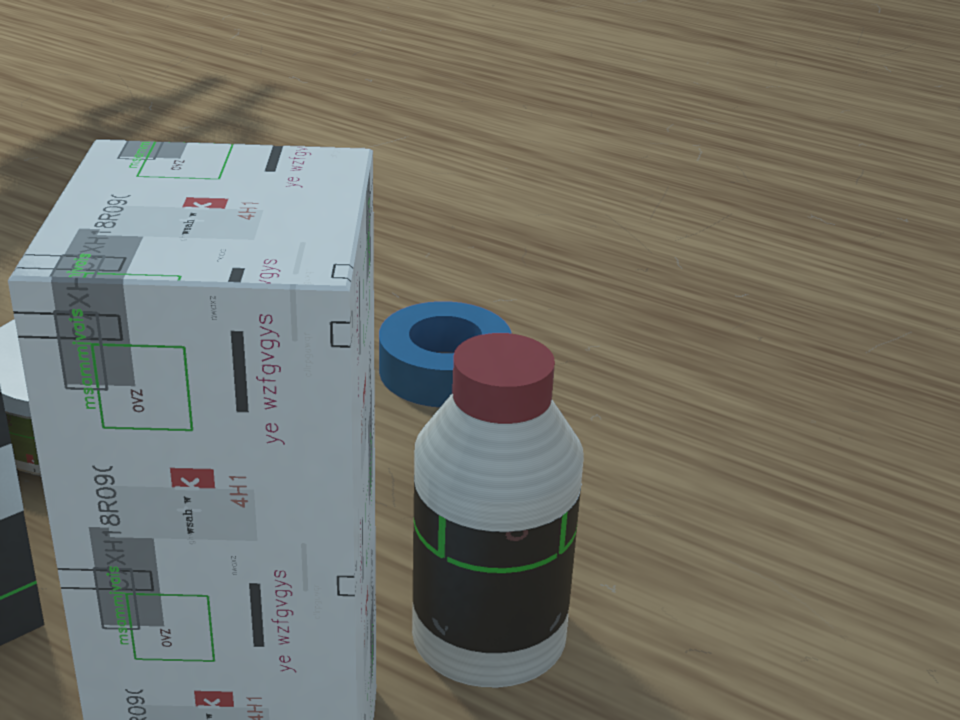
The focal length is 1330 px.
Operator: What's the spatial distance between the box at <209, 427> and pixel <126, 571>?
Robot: About 1.8 inches
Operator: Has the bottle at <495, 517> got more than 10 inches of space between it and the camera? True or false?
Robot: True
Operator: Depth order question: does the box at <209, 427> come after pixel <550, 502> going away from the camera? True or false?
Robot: False
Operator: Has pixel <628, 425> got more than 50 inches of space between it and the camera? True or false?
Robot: False
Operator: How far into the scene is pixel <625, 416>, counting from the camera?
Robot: About 22.1 inches
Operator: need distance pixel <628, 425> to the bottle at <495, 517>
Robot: About 6.9 inches
